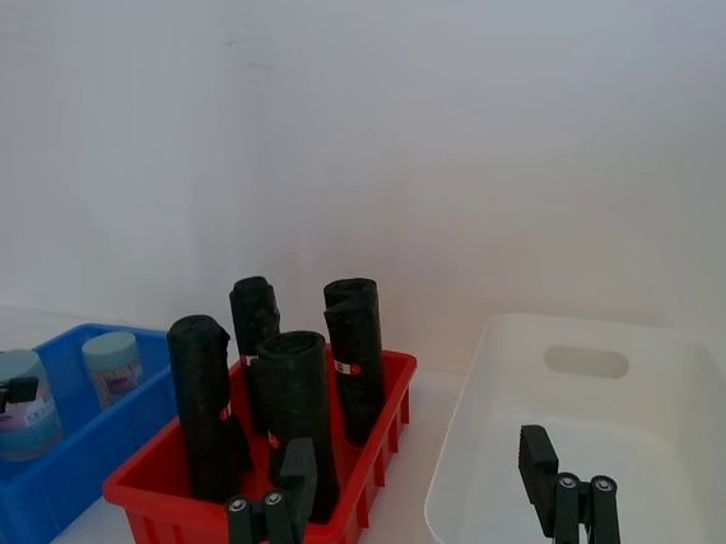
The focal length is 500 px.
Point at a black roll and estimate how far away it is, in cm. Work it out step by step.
Position in the image: (352, 300)
Opposite edges: (335, 363), (381, 360)
Apparent size = sqrt((381 - 335)^2 + (363 - 360)^2) = 46 px
True size: about 4.2 cm
Distance from the camera = focal length * true size / apparent size = 500 * 4.2 / 46 = 45.7 cm
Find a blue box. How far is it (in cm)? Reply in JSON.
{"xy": [46, 491], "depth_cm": 37.5}
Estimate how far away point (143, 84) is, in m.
0.592
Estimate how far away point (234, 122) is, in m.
0.581
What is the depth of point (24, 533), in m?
0.369
